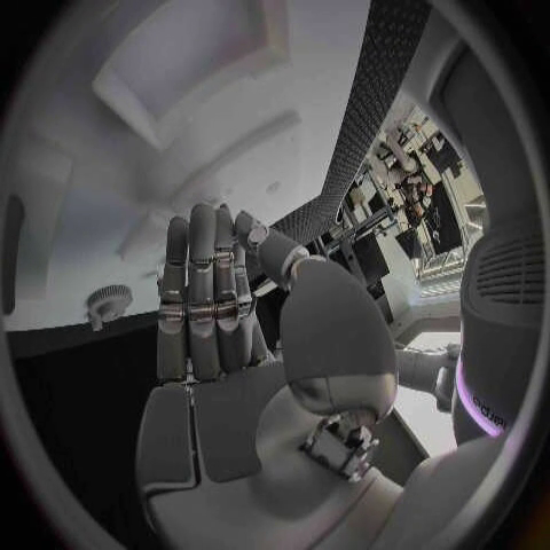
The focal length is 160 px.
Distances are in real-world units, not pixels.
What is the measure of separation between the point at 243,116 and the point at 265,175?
6.0cm

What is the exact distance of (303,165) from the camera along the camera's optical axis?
149 mm

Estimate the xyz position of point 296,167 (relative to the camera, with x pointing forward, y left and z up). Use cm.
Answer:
(14.6, -2.7, 9.0)

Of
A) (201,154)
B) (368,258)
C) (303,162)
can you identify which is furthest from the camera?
(368,258)

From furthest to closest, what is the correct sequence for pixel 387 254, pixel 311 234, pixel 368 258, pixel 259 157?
pixel 387 254 → pixel 368 258 → pixel 311 234 → pixel 259 157

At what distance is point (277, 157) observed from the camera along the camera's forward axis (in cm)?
11.9

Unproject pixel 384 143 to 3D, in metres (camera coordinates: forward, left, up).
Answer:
(1.633, -1.733, 1.593)

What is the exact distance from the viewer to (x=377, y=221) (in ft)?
3.38

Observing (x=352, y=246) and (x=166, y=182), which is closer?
(x=166, y=182)

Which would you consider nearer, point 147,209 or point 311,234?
point 147,209

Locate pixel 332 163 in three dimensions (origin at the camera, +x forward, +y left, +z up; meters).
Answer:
(0.182, -0.086, 0.123)

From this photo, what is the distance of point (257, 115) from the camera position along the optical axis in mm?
76

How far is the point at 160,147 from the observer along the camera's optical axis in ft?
0.20

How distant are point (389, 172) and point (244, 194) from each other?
281.8 cm

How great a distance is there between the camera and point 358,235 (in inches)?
46.12

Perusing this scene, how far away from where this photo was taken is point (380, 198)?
1.08 meters

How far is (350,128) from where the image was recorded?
0.13 meters

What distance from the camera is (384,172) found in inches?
72.94

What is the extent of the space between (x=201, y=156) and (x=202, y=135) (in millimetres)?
13

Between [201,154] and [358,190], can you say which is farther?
[358,190]

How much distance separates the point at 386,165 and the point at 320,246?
6.651 ft

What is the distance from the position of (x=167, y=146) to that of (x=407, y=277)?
3.79 meters

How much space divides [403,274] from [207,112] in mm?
3755
